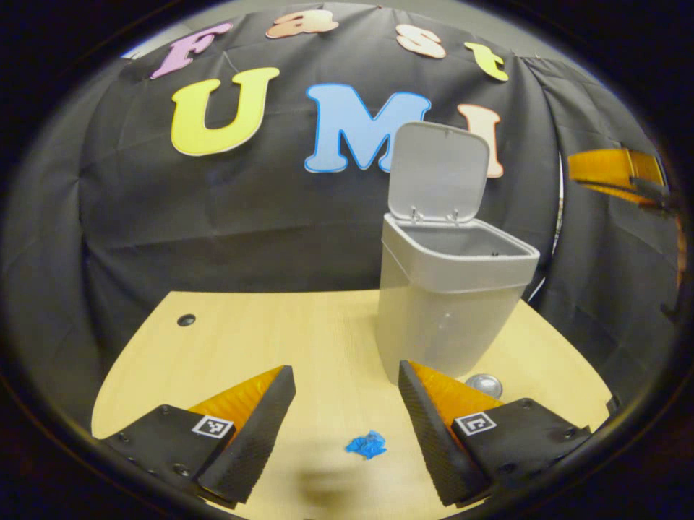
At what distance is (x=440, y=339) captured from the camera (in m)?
0.303

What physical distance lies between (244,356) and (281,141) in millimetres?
644

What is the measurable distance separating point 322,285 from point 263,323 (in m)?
0.257

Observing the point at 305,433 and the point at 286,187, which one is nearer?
the point at 305,433

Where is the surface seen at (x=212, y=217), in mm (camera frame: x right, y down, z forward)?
(-405, -151, 608)

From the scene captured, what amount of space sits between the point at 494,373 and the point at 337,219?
62.5cm

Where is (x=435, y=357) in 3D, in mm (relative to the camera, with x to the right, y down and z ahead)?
(144, 178, 326)

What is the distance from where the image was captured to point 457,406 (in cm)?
7.7

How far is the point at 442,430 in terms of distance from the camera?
62mm

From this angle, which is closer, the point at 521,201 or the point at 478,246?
the point at 478,246

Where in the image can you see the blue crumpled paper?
[366, 445]

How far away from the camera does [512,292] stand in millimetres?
279

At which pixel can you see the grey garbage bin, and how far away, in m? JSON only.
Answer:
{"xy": [445, 318], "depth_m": 0.283}

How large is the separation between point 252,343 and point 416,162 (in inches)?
21.98

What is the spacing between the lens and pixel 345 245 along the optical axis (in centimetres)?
71.3

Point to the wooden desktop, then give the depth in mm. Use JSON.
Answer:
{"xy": [228, 339], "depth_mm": 481}

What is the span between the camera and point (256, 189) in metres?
0.606

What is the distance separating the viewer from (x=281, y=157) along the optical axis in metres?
0.582

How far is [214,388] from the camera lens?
1.105 ft
